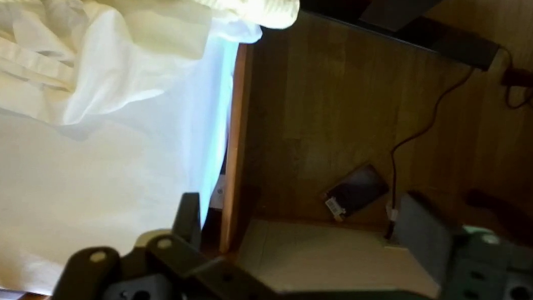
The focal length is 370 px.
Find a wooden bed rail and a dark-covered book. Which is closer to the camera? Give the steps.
Wooden bed rail: pixel (235, 152), depth ~ 66.4 cm
Dark-covered book: pixel (359, 187), depth ~ 118.8 cm
Compare the depths: 66.4 < 118.8
Answer: wooden bed rail
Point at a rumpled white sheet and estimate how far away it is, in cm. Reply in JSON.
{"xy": [123, 71], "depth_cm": 40.3}
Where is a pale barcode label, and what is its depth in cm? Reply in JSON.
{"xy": [333, 206], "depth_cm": 121.3}
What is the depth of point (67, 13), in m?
0.42
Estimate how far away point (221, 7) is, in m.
0.44
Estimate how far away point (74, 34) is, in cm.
41.7
